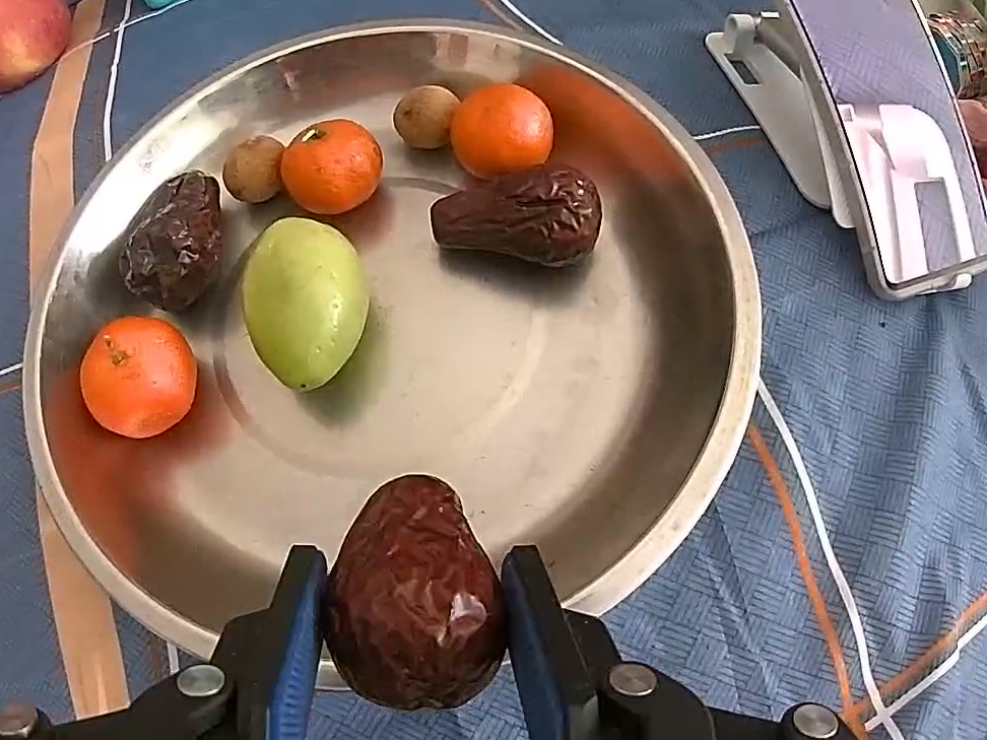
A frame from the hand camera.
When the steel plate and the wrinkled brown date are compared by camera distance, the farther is the steel plate.
